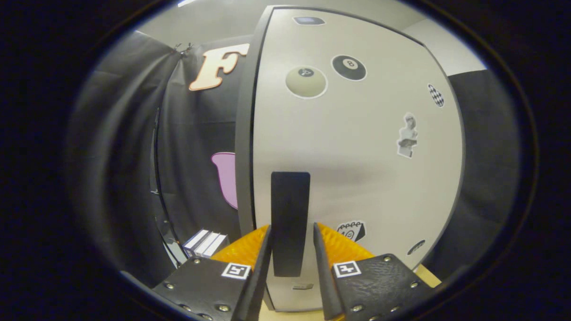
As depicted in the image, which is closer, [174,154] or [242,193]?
[242,193]

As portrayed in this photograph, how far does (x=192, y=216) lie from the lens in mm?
596

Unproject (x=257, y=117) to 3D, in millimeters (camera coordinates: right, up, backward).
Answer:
(-22, 39, -116)

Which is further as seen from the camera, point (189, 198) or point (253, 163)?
point (189, 198)

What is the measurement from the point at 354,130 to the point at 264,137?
0.07 m

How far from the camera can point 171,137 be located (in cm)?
55.4

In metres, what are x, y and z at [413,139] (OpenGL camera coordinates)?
(0.127, 0.025, -0.114)

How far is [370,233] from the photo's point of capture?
125 millimetres

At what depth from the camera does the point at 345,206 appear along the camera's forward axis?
12.2cm

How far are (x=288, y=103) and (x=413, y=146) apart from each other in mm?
129

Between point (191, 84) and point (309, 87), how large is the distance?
70.2cm

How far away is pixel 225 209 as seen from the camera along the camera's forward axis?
1.977 ft

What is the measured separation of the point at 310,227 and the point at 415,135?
5.81 inches

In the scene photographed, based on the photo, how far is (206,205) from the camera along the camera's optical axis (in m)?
0.60

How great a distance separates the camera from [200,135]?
0.57 m

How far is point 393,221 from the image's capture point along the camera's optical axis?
0.12 meters
